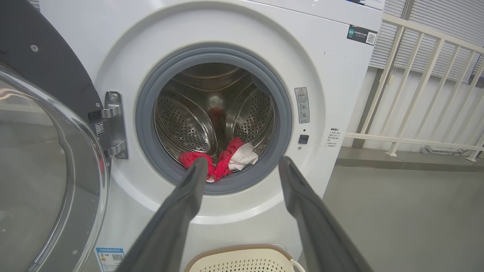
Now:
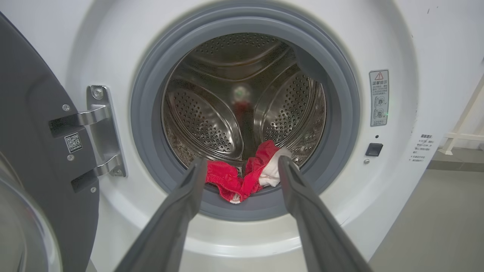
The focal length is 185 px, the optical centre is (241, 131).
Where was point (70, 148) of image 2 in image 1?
[98, 132]
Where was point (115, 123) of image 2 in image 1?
[124, 119]
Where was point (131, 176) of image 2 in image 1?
[131, 159]
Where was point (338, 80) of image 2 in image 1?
[275, 93]
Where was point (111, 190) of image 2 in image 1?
[115, 170]
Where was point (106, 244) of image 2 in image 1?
[105, 218]
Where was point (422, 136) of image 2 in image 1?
[331, 129]
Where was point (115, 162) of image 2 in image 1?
[121, 147]
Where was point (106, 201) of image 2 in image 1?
[110, 179]
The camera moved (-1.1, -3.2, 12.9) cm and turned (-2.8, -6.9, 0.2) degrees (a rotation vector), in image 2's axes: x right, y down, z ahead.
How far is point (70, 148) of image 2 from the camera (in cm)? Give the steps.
Match in image 1: (98, 132)
Lens distortion: too large to triangulate
Estimated depth ≈ 20.0 cm
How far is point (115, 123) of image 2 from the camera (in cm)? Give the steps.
Match in image 1: (124, 119)
Lens distortion: small
With the camera's turn undone = (124, 119) rotated by (2.8, 6.9, -0.2) degrees = (153, 111)
Disparity in x = 153 − 115 = 38 px
Pixels from centre = 153 − 241 = -88 px
Depth = (focal length × move right − pixels from centre × move ahead) / disparity = (185 × (-1.1) − (-88) × 12.9) / 38 = (-203.5 − (-1135.2)) / 38 = 931.7 / 38 = 24.5 cm
